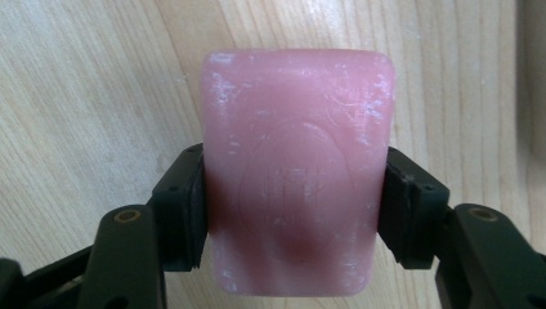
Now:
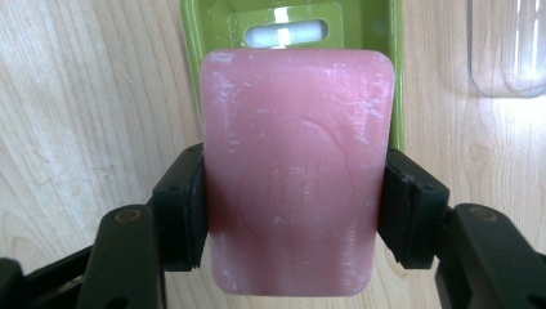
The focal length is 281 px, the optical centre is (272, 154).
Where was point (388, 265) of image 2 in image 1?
out of view
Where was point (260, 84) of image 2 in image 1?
moved
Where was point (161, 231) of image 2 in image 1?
on the gripper
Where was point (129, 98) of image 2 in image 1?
[438, 18]
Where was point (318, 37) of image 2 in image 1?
out of view
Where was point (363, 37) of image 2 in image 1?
out of view
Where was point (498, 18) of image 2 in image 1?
out of view
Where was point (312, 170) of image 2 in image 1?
moved
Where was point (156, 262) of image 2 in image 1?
on the gripper
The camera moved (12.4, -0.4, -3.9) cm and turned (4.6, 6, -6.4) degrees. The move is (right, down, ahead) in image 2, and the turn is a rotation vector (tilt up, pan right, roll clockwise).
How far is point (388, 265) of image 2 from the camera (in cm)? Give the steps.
Same point in image 1: out of view, so can't triangulate
Estimated depth ≈ 18.7 cm
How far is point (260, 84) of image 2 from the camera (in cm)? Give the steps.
Same point in image 1: it moved, so can't triangulate
Estimated depth ≈ 6.1 cm
